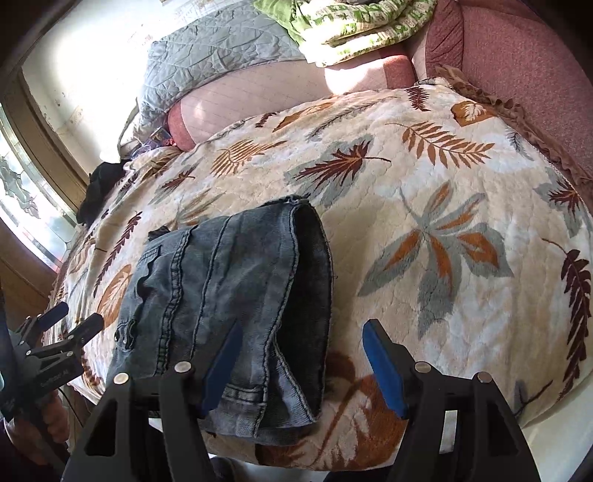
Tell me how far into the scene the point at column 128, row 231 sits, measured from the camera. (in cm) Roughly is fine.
40
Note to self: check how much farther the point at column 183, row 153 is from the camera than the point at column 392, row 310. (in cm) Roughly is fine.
44
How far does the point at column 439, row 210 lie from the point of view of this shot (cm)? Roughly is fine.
19
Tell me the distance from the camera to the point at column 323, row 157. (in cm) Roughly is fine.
31
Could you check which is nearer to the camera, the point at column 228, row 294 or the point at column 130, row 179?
point at column 228, row 294
